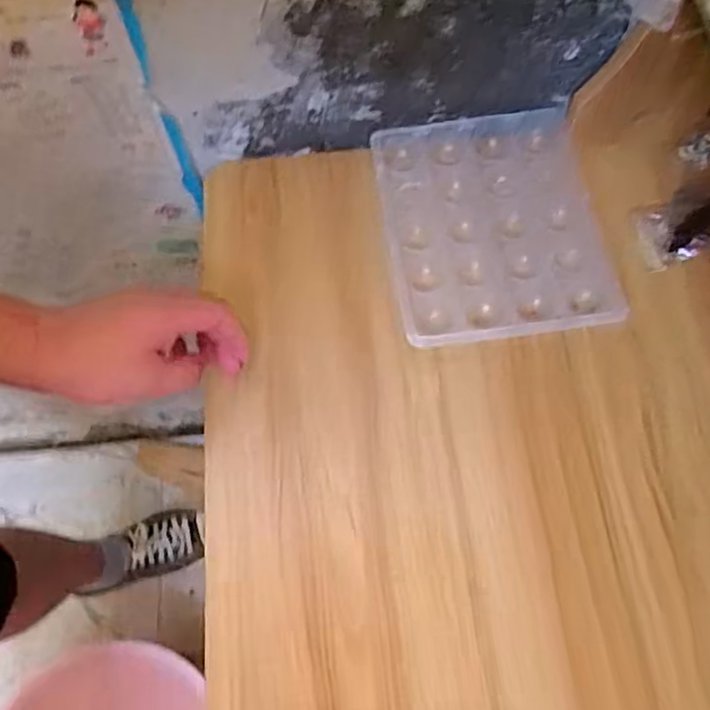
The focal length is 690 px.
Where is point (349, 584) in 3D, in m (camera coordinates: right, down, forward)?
(-0.004, 0.159, 0.479)

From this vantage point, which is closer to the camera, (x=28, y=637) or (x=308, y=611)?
(x=308, y=611)

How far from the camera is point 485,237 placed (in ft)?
1.866

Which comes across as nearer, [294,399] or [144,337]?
[144,337]

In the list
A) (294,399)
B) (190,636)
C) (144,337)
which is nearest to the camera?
(144,337)

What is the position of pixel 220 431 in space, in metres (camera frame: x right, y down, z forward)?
(-0.100, 0.057, 0.512)

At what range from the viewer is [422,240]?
56.7 cm

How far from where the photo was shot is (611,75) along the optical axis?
1.793ft

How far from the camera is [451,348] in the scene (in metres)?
0.518

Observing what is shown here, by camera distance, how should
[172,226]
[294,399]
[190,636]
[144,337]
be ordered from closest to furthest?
[144,337] → [294,399] → [172,226] → [190,636]

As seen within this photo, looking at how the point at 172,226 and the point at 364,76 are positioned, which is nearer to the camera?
the point at 364,76

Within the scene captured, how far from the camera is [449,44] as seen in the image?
529 mm

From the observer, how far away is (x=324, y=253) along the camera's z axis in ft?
1.804

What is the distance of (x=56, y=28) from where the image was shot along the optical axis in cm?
47.7

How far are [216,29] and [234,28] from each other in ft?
0.044

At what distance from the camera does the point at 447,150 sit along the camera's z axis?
1.964 ft

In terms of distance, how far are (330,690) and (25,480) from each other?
3.181 feet

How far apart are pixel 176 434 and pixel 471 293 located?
2.735ft

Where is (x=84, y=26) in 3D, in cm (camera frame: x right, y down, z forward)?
(-18.6, -22.6, 47.5)

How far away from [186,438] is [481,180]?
84.2 centimetres

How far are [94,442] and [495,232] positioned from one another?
92.3cm

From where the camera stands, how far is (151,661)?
1017 mm

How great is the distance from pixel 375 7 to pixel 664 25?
0.681ft
